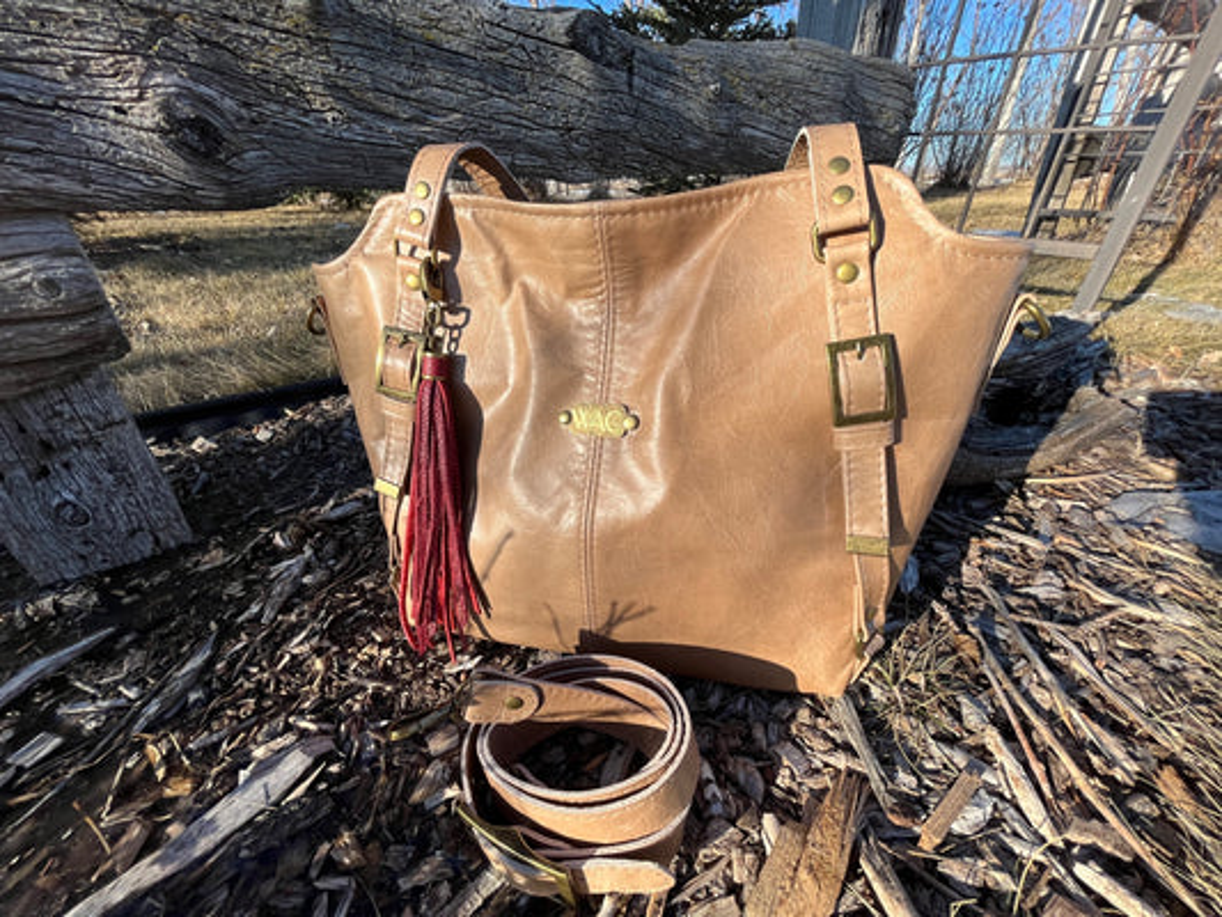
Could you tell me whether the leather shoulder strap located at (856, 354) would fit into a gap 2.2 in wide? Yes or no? yes
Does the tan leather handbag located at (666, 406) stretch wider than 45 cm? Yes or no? no
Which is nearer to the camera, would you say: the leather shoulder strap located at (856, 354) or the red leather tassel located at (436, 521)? The leather shoulder strap is closest.
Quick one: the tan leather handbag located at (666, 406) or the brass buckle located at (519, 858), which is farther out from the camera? The tan leather handbag.
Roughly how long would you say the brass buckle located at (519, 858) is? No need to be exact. It's 0.07 m long.
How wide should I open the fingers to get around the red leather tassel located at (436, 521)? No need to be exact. Probably around 0.03 m.
